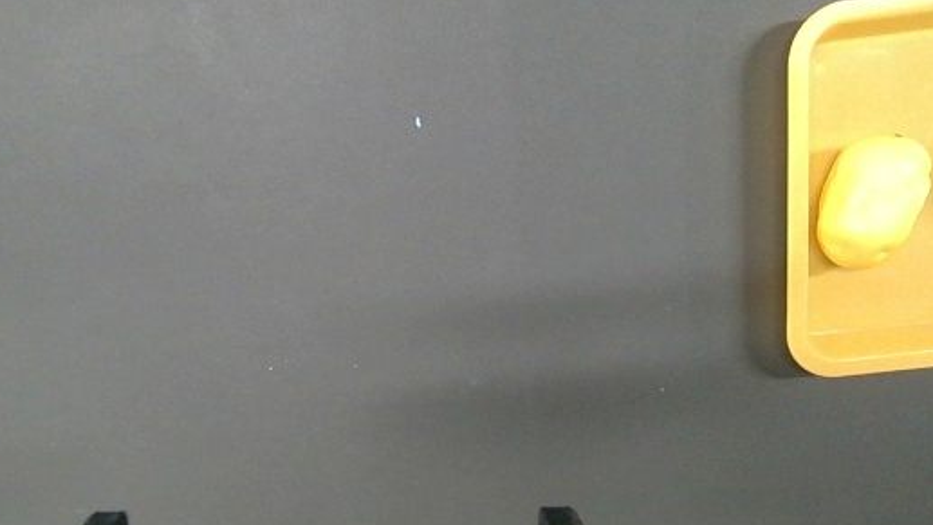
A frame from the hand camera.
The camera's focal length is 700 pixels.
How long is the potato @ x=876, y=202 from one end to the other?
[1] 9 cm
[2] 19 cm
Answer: 1
